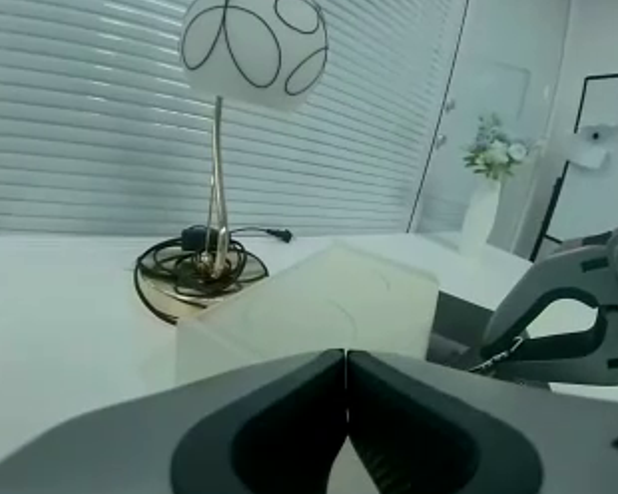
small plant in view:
yes
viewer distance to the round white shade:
182mm
